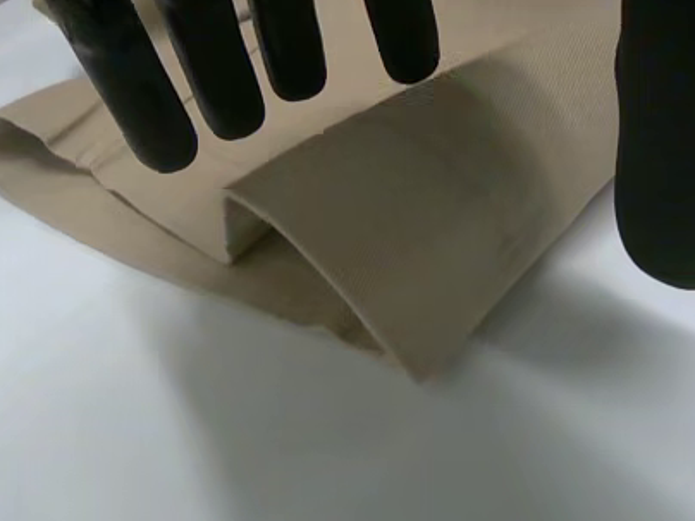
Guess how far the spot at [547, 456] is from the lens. 19.9cm or so.
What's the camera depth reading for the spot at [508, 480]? Close to 19.7cm.
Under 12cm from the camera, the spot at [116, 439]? no
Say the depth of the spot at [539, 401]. About 21.1cm.
